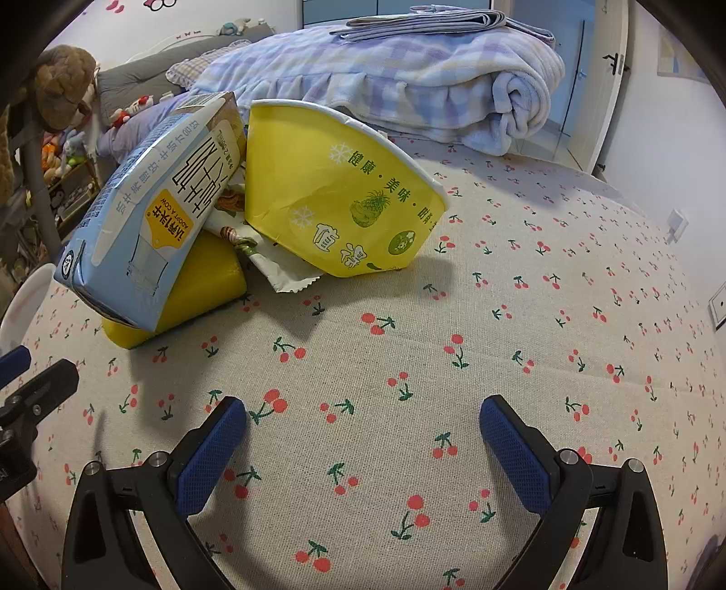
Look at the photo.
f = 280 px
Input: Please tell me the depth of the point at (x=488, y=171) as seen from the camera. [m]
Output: 0.256m
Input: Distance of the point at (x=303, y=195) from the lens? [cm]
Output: 11.9cm
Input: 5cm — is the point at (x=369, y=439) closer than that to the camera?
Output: nope
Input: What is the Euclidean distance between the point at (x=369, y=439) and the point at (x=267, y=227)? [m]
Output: 0.107m
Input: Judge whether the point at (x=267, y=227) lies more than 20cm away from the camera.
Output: nope
